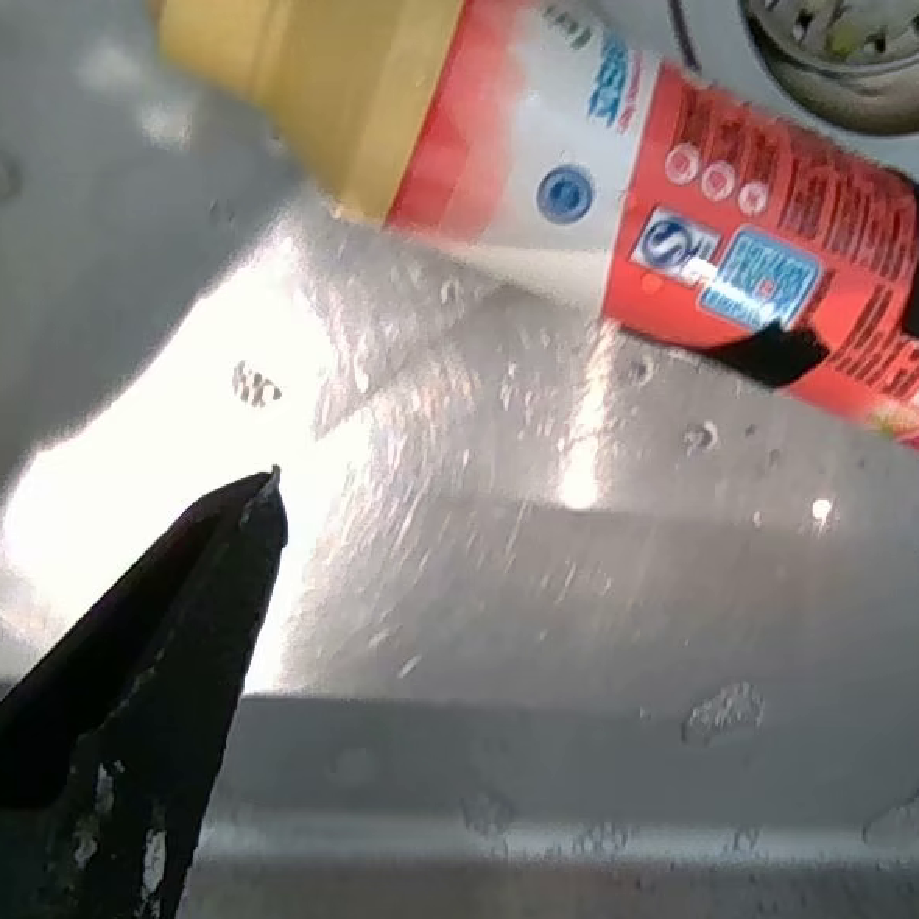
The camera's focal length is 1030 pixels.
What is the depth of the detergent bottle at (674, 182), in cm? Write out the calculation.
Real size ≈ 4.9 cm
Edges: (616, 324), (714, 88)
Apparent size = √((714 − 616)² + (324 − 88)²) = 256 px
Depth = focal length × real size ÷ apparent size = 1030 × 4.9 ÷ 256 = 19.7 cm
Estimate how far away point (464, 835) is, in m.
0.317
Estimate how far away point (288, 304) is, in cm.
25.6
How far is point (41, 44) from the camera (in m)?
0.218
